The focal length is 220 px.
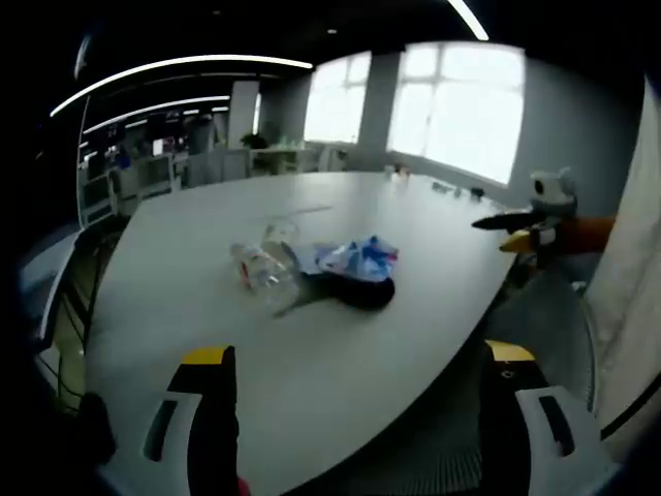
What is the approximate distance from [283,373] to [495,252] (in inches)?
27.11

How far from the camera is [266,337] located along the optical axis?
0.862 feet

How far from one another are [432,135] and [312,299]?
2.722m

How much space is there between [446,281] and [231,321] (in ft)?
1.342

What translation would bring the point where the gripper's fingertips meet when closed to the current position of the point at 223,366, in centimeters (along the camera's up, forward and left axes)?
(0.2, -4.9, 5.4)

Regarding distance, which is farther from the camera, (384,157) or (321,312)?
(384,157)

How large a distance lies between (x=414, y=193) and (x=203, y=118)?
2462 millimetres

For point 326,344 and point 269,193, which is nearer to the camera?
point 326,344

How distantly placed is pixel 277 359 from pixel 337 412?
0.098 m

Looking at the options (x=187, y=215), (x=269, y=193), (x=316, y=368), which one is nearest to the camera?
(x=316, y=368)

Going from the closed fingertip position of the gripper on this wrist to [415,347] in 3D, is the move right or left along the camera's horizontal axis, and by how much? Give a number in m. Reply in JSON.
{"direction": "right", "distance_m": 0.092}

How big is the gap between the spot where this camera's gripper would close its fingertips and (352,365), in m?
0.149

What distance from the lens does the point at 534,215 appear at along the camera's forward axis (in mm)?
269

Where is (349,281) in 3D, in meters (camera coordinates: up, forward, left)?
(-0.041, 0.334, 0.003)

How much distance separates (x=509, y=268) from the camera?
1.744 feet

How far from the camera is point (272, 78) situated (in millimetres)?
3921

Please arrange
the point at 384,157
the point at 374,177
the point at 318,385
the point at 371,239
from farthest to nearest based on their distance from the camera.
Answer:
the point at 384,157, the point at 374,177, the point at 371,239, the point at 318,385

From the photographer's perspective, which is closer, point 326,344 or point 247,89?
point 326,344

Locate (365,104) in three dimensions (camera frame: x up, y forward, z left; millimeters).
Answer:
(2347, 2858, -209)

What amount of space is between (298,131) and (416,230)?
15.408 ft

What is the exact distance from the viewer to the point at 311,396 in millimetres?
202

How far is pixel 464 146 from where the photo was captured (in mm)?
2057

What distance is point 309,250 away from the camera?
1.356ft

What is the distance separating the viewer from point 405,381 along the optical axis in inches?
9.08

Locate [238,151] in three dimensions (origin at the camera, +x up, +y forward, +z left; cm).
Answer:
(68.7, 120.0, 75.5)

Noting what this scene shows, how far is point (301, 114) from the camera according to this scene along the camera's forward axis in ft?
13.375

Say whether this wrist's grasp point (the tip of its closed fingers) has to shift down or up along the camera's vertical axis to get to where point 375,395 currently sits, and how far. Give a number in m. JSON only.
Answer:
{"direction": "down", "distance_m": 0.109}
